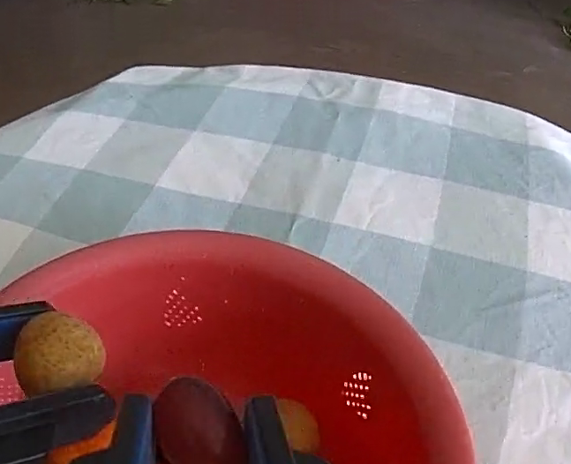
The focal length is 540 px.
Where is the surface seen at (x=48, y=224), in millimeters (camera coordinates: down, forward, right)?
(-6, 296, -139)

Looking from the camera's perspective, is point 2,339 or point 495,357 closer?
point 2,339

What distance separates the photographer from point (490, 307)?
0.814 feet

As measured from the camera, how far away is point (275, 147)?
33.5cm

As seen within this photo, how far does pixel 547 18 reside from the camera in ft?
5.04

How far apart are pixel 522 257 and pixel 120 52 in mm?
1459

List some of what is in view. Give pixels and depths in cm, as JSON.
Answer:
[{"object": "dark red fruit", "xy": [199, 444], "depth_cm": 11.0}, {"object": "red colander bowl", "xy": [407, 333], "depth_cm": 17.5}]

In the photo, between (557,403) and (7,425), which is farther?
(557,403)

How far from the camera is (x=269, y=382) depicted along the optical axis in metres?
0.21

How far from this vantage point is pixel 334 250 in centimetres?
27.7

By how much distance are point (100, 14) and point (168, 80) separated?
5.025ft

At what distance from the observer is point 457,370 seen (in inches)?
8.93

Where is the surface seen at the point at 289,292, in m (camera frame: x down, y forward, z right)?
(0.022, 0.198, 0.002)

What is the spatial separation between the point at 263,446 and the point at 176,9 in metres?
1.76

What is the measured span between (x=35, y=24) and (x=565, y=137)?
6.184 ft

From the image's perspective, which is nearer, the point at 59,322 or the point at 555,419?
the point at 59,322

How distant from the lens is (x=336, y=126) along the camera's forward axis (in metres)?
0.35

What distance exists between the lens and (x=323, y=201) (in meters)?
0.30
